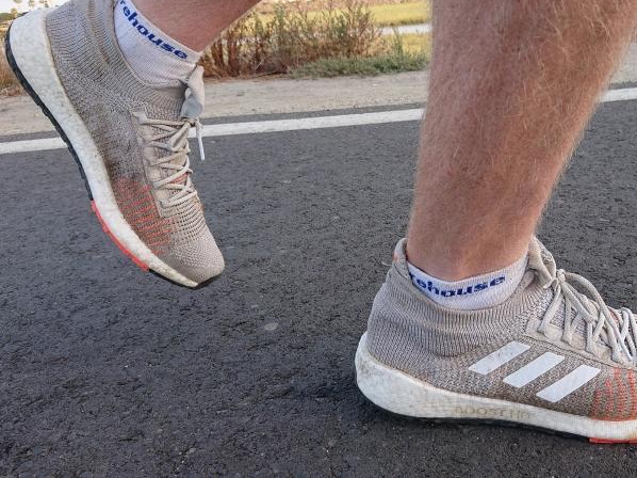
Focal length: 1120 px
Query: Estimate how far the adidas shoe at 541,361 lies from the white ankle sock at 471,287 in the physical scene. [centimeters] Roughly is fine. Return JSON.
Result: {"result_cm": 9}
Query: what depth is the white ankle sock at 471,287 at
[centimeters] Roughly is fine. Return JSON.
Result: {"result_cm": 87}
